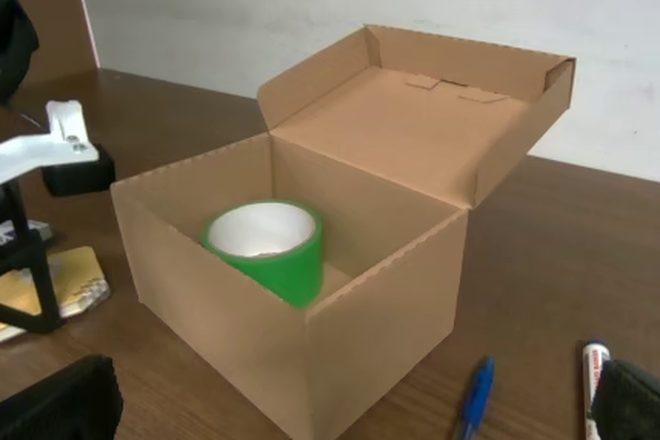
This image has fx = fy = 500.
1. To nudge the green tape roll with the gripper, which way should the gripper head, right or left, from the camera's view?
1. right
2. left
2
2. Which direction, left or right, do you sweep the green tape roll to get it farther from the gripper, as the camera sees it?
1. left
2. right
1
